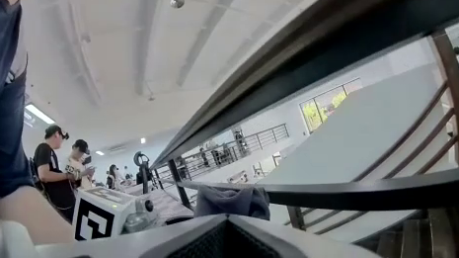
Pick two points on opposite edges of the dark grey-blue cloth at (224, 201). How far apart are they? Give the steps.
Actual size ≈ 8.9 cm
Edges: (196, 200), (267, 204)
Apparent size = √((267 − 196)² + (204 − 200)²) = 71 px
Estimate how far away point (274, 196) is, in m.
0.290
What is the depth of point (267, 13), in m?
3.070
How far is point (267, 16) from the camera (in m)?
3.199
